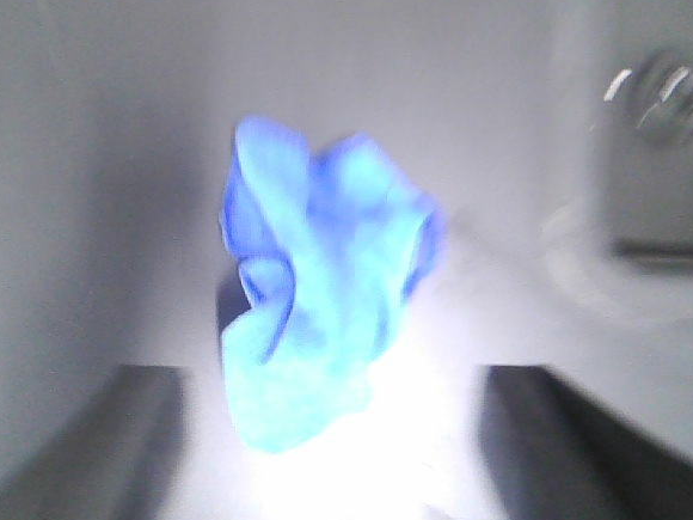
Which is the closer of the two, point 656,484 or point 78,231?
point 656,484

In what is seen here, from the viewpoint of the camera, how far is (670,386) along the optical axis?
0.318 m

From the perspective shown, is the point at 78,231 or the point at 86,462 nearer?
the point at 86,462

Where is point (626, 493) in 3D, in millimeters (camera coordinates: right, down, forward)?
(36, 30, 78)

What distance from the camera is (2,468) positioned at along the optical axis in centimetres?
27.5

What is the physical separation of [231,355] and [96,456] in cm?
17.5

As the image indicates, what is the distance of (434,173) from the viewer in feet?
0.990

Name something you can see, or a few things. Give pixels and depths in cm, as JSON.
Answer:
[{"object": "blue cloth", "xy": [318, 283], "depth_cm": 27.6}]

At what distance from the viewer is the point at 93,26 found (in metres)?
0.279

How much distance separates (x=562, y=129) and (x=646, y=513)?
0.268 meters

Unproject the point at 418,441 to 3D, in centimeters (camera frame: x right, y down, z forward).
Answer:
(3.7, 9.2, 30.4)

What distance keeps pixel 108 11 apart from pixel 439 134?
171 millimetres

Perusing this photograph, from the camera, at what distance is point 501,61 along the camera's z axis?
308 mm

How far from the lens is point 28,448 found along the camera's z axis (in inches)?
10.91

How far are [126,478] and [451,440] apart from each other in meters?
0.245

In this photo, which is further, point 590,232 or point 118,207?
point 590,232

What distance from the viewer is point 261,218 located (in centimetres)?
28.2

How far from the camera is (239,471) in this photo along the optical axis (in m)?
0.293
